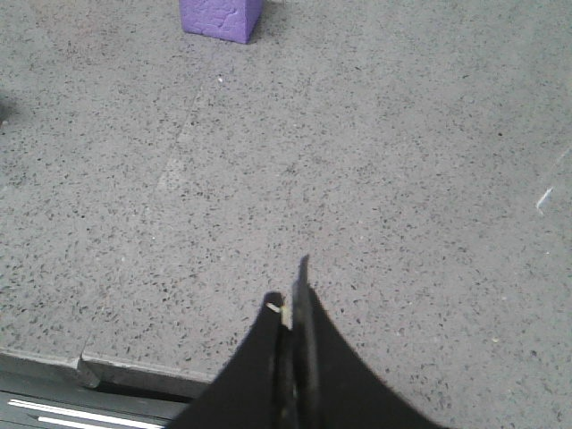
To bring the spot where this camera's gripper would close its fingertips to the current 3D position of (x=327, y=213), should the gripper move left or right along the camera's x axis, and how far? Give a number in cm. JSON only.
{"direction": "right", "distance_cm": 2.6}

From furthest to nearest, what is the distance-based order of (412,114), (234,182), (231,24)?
(231,24), (412,114), (234,182)

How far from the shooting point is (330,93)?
36.0cm

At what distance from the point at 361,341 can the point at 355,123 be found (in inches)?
6.74

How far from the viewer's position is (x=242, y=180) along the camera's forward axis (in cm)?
29.7

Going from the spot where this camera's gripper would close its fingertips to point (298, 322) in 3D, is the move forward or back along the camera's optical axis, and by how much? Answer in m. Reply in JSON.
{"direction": "back", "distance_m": 0.021}

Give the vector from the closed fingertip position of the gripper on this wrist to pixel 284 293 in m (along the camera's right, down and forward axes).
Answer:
(-0.002, 0.019, 0.132)

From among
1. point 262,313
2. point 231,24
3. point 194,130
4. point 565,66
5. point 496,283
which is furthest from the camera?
point 565,66

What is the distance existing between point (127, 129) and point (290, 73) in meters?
0.142

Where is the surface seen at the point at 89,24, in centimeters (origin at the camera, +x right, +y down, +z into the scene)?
(-17.0, -15.8, 39.2)

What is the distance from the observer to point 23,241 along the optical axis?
258 mm

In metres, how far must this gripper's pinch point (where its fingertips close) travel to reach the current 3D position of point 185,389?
0.137

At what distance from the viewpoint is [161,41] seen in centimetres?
38.5

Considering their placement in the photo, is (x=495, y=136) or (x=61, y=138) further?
(x=495, y=136)

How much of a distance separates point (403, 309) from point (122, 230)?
0.562 feet

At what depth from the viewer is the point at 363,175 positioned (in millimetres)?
308

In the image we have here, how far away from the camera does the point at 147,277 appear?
0.250m

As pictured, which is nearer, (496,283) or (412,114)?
(496,283)

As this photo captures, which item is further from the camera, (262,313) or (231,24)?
(231,24)

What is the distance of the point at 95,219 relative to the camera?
10.65 inches

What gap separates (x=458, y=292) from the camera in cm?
25.8

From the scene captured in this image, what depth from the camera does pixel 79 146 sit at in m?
0.305

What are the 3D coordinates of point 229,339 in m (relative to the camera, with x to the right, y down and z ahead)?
(-0.028, 0.071, 0.232)

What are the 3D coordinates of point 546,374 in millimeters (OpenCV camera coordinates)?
(138, 89, 233)

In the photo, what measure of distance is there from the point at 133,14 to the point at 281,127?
7.59 inches

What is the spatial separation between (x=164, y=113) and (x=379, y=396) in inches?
11.75
